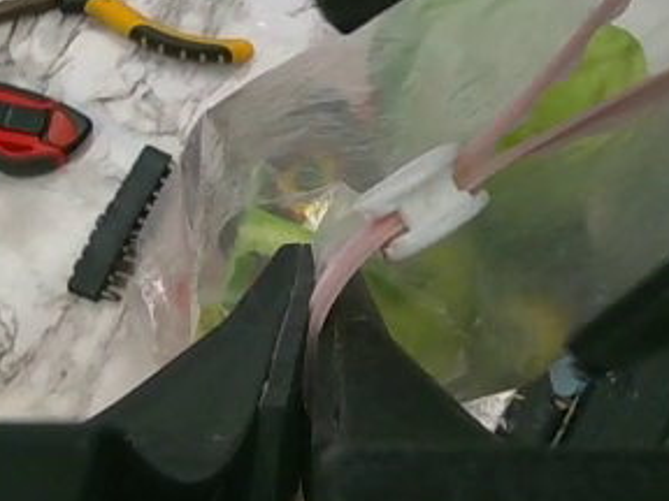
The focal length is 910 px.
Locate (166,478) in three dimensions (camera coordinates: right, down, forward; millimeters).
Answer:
(-8, 11, 44)

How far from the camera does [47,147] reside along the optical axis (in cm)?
41.2

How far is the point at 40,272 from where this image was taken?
0.41 metres

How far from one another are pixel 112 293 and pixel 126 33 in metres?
0.13

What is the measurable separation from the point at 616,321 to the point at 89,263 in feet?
1.14

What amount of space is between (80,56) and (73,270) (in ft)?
0.36

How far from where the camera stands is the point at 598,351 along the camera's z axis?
88 millimetres

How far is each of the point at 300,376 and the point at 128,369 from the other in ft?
1.06

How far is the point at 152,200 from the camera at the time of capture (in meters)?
0.42

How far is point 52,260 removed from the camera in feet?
1.36

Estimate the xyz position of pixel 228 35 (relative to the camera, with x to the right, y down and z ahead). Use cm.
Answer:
(-5.4, -11.1, 46.2)

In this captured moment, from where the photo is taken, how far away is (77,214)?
0.42m

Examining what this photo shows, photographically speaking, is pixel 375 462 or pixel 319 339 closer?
pixel 375 462

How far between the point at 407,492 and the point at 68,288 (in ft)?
1.29

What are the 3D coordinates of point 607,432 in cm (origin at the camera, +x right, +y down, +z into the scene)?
(12.9, 8.6, 43.6)

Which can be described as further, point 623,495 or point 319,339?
point 319,339

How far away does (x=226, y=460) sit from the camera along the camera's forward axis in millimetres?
69

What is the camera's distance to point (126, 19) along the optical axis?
0.44m

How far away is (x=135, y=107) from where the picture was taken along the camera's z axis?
0.44m

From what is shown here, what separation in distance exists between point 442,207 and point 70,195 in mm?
340
